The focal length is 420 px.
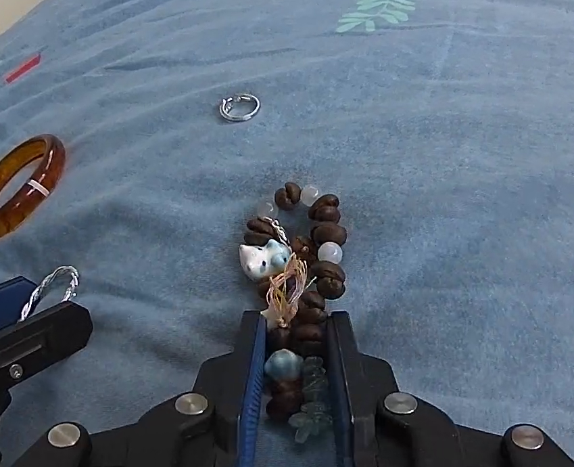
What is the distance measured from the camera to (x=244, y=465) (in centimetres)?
6.8

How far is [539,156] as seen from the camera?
0.141 meters

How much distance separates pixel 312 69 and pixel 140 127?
96 mm

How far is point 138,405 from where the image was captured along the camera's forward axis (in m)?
0.112

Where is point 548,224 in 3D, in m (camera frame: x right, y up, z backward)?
(0.089, 0.002, -0.122)

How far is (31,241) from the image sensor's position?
173 mm

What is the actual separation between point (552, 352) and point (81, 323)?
0.489ft

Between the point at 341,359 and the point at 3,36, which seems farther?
the point at 3,36

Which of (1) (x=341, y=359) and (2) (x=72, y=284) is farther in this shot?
(2) (x=72, y=284)

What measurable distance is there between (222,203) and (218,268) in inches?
1.17

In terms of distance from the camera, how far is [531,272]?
11.4cm

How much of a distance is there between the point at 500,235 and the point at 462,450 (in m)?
0.082

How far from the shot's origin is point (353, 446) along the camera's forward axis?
2.75 inches

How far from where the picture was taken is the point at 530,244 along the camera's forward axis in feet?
0.391

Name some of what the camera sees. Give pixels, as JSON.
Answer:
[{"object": "brown bead bracelet", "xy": [309, 256]}]

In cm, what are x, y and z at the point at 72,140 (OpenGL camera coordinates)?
(-12.6, 5.3, -21.7)

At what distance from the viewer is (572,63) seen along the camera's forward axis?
0.587 ft

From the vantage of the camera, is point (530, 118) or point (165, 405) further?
point (530, 118)
